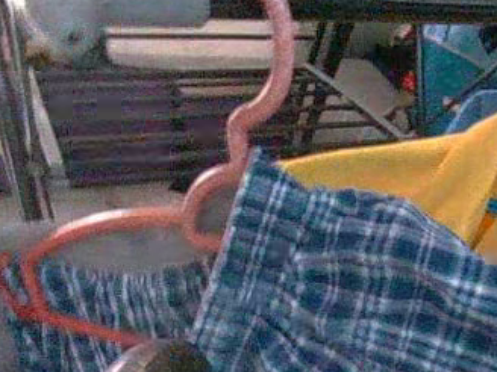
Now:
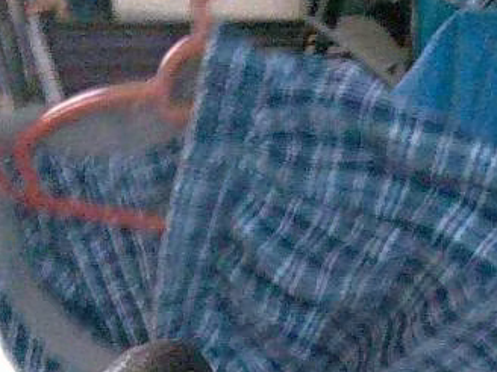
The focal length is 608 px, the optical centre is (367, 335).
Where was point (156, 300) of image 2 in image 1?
out of view
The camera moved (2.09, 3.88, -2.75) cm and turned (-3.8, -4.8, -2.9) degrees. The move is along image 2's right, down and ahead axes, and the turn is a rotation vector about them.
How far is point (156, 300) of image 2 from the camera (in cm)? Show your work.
Same point in image 1: out of view, so can't triangulate
Estimated depth ≈ 34.0 cm
